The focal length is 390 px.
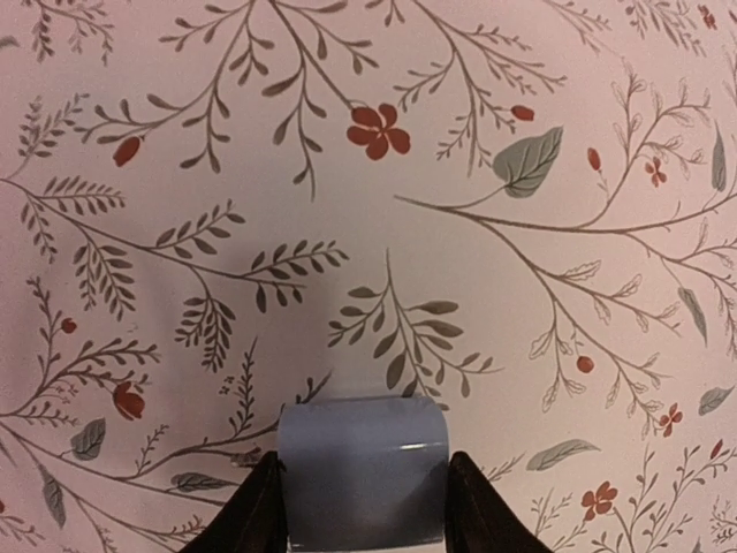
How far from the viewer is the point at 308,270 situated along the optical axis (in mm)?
111

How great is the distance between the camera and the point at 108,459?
106 millimetres

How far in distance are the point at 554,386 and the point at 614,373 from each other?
0.089 ft

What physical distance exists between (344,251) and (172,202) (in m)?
0.054

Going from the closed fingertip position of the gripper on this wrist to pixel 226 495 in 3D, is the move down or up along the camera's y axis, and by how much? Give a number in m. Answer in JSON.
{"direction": "down", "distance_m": 0.022}

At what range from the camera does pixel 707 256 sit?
0.124 meters

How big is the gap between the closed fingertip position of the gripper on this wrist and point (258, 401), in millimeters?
39

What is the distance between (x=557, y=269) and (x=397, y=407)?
0.223 feet

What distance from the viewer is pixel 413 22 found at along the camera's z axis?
0.112m

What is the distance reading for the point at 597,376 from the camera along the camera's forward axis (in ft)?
0.393

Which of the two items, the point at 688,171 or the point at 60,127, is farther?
the point at 688,171

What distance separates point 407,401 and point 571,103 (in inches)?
4.49

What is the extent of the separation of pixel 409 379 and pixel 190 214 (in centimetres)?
8.1

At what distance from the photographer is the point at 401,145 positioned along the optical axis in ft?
0.369

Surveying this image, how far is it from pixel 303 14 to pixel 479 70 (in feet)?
0.200

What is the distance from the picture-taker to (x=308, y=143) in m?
0.110

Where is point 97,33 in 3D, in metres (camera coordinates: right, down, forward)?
(-0.098, -0.087, 0.103)

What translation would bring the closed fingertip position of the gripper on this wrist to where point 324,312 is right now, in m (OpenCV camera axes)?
(-0.012, -0.041, 0.019)

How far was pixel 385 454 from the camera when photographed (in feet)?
0.282

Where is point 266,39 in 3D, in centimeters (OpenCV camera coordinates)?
(-3.2, -7.4, 10.8)

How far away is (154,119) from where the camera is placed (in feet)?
0.348

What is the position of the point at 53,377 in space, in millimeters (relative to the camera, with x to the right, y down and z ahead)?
(-108, 37, 104)

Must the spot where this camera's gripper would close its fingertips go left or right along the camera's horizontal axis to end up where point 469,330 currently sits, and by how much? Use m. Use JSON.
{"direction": "right", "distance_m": 0.031}
